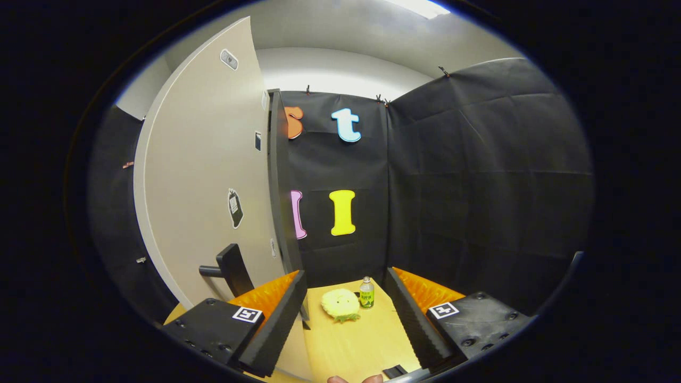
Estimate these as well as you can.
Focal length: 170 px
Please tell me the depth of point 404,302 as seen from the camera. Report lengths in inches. 3 in
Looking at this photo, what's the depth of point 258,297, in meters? 0.09 m
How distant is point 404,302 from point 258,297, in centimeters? 10 cm
